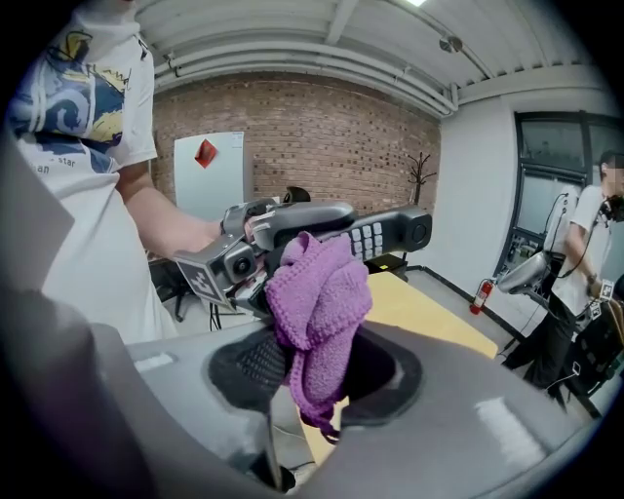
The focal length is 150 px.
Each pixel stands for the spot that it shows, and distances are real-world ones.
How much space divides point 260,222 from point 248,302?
0.081 metres

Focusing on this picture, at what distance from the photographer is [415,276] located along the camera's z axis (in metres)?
2.042

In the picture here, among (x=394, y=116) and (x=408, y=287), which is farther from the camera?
(x=394, y=116)

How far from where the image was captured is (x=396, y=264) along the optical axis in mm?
1350

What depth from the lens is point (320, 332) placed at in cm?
6.8

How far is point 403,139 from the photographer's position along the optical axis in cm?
150.6

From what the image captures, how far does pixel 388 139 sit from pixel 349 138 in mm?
539

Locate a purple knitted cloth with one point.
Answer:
[318,301]

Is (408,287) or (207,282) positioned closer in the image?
(207,282)

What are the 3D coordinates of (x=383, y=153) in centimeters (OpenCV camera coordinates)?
(81.5, -112.2, 153.5)

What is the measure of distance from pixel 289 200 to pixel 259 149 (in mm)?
793

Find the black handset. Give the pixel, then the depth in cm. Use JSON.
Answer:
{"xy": [389, 232], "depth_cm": 13.9}

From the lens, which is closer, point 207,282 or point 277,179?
point 207,282

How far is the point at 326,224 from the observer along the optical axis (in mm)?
132

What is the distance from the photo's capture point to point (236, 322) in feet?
3.786

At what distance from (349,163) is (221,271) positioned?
5.723 ft

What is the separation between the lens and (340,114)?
1.292m

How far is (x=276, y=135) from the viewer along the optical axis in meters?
1.263

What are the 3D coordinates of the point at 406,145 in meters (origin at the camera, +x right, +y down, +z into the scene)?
(1.172, -1.312, 1.539)
